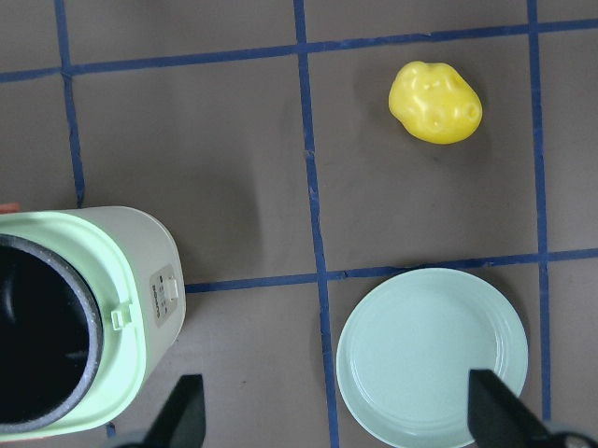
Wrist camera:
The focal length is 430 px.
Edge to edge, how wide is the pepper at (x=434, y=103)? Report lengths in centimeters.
9.0

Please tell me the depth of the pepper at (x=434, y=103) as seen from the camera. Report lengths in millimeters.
405

